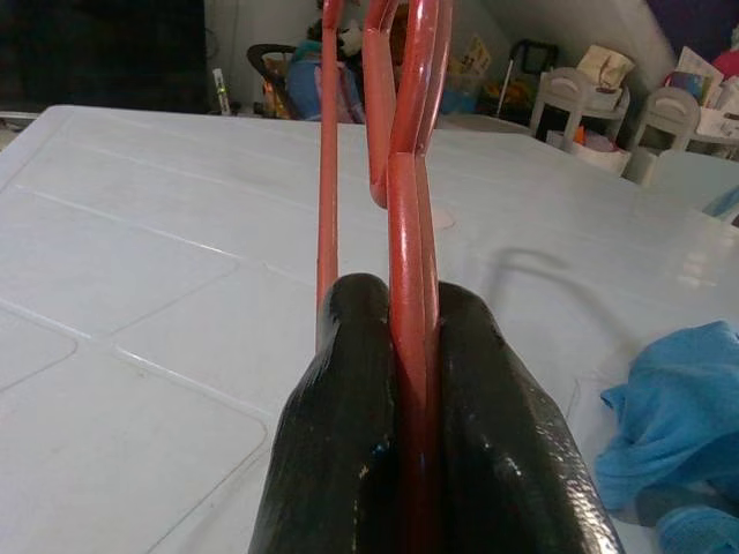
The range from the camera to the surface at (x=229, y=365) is 23.0 centimetres.
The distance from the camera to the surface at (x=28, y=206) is 35.1 centimetres.
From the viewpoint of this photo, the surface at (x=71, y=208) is 35.7 centimetres away.
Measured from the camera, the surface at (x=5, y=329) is 23.2 centimetres away.
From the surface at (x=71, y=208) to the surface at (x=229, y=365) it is 22.7 centimetres.
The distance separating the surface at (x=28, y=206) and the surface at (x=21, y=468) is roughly 25.7 centimetres.
